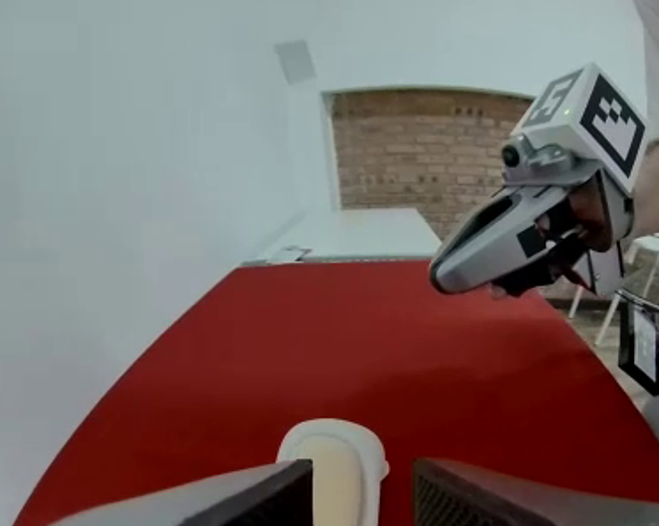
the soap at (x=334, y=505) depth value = 5.1 in
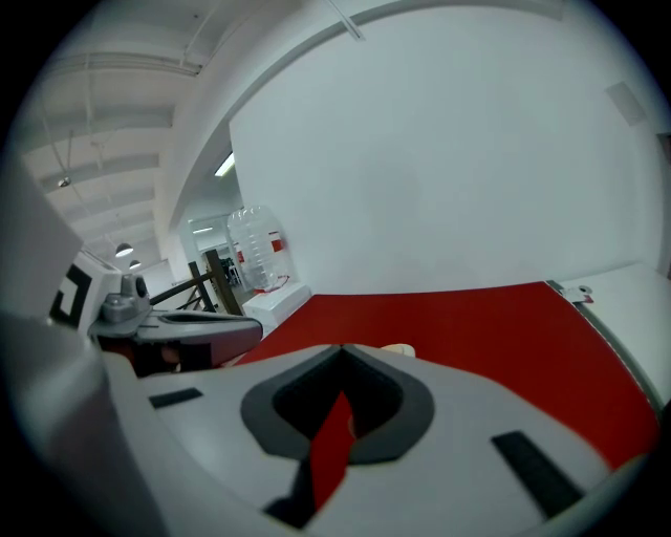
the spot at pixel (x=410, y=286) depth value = 25.5 in
